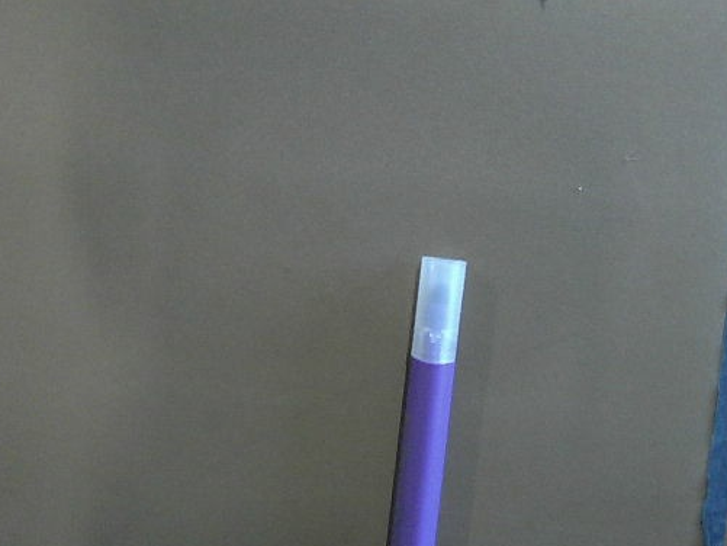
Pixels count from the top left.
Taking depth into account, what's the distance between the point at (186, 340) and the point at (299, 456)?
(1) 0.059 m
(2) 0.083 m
1
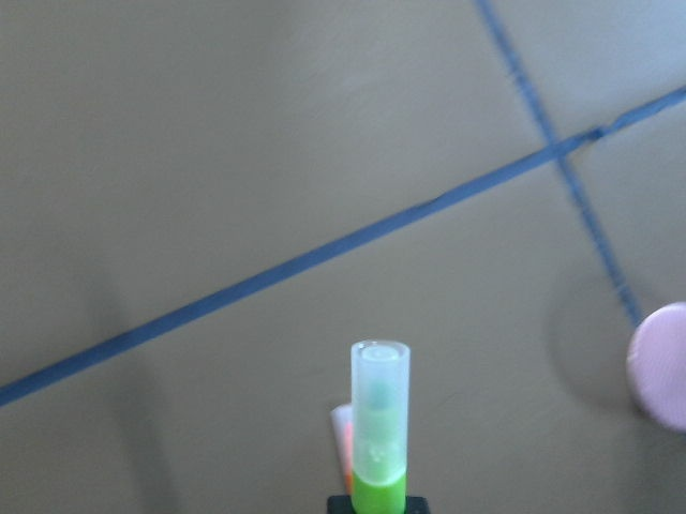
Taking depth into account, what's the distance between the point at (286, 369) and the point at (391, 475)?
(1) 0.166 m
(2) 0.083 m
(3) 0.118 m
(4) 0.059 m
1
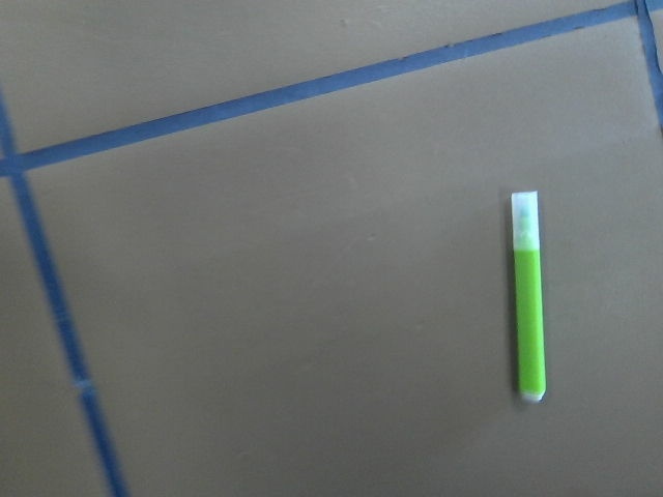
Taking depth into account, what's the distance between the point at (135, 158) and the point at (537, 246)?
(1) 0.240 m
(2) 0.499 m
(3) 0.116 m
1
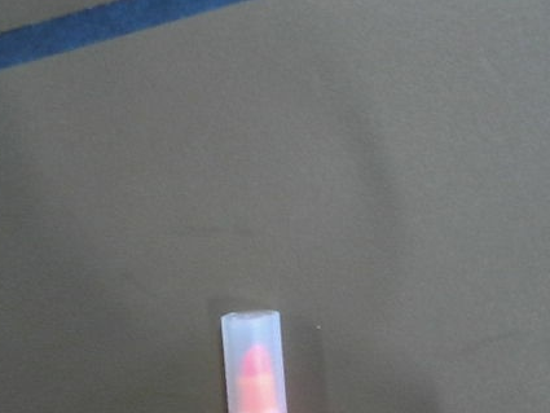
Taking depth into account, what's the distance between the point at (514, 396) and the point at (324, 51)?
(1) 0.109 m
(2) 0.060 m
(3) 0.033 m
1
